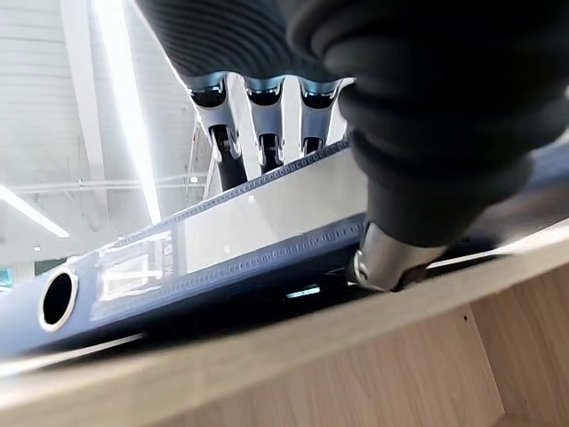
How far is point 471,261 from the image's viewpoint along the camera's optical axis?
155mm

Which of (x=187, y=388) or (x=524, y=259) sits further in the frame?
(x=524, y=259)

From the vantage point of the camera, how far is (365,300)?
0.403ft

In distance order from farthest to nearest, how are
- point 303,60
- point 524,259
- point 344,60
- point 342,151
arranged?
point 524,259
point 342,151
point 303,60
point 344,60

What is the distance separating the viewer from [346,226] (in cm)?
9.7

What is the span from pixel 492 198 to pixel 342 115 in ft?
0.124

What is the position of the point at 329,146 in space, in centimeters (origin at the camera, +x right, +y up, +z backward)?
(1.5, 3.2, -11.0)

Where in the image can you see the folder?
[223, 241]

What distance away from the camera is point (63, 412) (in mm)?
72

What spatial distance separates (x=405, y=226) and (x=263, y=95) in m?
0.097

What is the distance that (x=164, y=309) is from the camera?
112 millimetres

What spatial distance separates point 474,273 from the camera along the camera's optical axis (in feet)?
0.447

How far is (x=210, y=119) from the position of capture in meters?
0.130

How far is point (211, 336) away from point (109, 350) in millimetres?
49

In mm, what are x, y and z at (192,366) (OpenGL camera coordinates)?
(-32, -46, -90)

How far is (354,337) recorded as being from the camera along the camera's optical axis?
0.111m

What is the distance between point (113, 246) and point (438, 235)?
13.5 cm

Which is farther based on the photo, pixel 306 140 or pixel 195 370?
pixel 306 140
